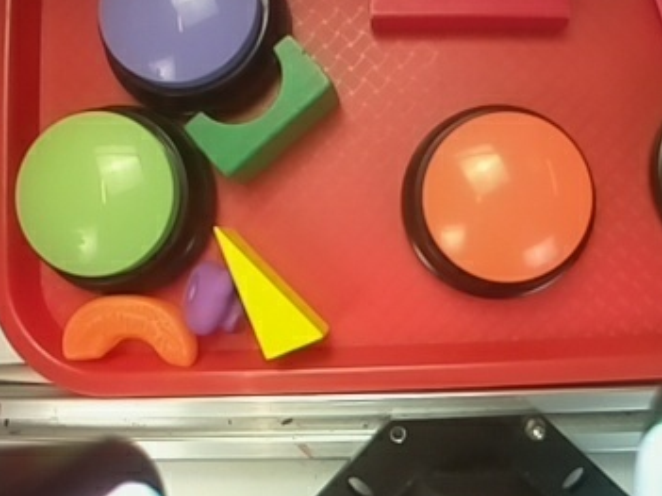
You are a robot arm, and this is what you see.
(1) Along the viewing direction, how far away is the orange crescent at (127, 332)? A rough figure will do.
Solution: 27 cm
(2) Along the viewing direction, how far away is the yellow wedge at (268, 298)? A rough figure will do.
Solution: 26 cm
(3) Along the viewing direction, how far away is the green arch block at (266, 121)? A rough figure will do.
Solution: 27 cm
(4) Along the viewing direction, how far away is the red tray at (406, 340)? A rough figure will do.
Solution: 28 cm
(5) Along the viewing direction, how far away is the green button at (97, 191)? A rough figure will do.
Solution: 25 cm
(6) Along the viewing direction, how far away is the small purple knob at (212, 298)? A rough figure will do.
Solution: 27 cm
